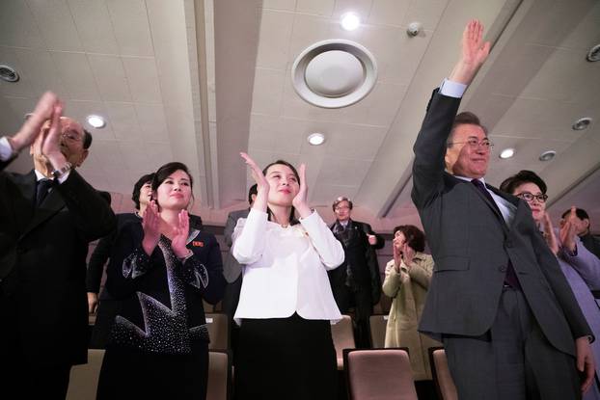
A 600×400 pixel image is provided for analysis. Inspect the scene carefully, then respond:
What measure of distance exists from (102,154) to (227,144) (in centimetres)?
159

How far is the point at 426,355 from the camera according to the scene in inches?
106

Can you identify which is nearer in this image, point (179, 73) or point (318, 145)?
point (179, 73)

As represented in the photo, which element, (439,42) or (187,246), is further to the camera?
(439,42)

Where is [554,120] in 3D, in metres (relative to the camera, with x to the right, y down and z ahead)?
(2.85, -0.90, 4.17)

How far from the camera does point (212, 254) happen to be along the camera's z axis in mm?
1494

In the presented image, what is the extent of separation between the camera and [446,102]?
1.15 meters

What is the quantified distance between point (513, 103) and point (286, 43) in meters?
2.44

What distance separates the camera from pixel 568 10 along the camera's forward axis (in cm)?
298

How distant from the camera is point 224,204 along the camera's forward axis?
5.65m

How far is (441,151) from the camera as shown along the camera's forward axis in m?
1.16

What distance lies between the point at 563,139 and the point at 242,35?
3963 mm

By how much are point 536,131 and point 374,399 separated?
384cm

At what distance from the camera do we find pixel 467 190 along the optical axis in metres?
1.23

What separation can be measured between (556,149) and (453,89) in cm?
449

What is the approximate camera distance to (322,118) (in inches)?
163

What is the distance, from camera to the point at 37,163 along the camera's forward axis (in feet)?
3.78

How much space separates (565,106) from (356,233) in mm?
2636

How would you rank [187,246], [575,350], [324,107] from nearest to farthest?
[575,350], [187,246], [324,107]

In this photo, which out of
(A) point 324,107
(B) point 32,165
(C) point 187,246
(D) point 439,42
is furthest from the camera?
(B) point 32,165

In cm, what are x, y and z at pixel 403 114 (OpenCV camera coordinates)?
(113, -93, 405)

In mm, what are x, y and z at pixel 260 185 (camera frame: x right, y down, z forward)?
(-149, -55, 1423)

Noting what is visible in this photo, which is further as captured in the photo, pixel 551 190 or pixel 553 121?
pixel 551 190
